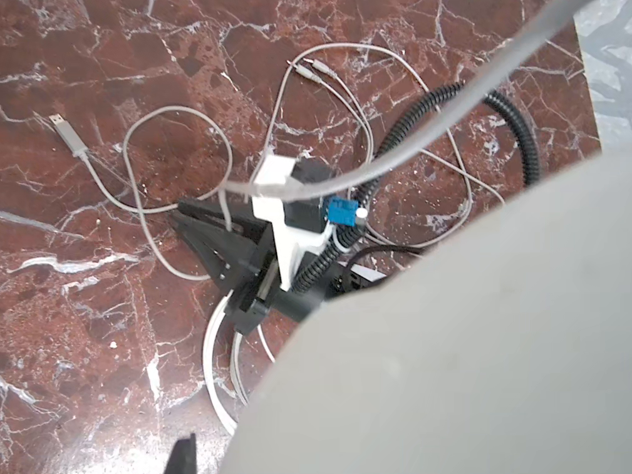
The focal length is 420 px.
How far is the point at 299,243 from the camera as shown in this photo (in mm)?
300

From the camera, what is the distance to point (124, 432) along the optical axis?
0.39 m

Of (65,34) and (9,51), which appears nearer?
(9,51)

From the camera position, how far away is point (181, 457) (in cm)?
7.7

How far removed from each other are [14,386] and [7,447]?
0.166 feet

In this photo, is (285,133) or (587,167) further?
(285,133)

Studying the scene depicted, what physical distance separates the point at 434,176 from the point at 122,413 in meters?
0.47

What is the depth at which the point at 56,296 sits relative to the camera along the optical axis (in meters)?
0.37

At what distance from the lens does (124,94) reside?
428mm

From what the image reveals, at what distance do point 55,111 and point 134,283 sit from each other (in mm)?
190

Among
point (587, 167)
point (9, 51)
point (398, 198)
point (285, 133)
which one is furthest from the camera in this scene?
point (398, 198)

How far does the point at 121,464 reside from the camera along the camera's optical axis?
387 mm

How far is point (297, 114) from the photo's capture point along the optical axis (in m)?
0.53

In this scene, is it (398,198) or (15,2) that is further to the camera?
(398,198)

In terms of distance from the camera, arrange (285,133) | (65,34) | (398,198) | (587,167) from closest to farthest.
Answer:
(587,167), (65,34), (285,133), (398,198)

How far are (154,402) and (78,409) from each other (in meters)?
0.07

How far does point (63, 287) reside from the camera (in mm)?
377

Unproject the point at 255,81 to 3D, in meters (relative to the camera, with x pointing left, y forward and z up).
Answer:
(0.077, 0.506, 0.178)

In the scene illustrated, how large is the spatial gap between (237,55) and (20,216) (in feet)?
0.99

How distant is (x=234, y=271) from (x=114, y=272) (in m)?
0.17

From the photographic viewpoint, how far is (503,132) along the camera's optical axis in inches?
26.97

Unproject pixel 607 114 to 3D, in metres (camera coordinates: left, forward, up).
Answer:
(-0.446, 0.800, 0.185)

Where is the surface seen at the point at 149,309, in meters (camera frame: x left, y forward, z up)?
(0.176, 0.416, -0.072)
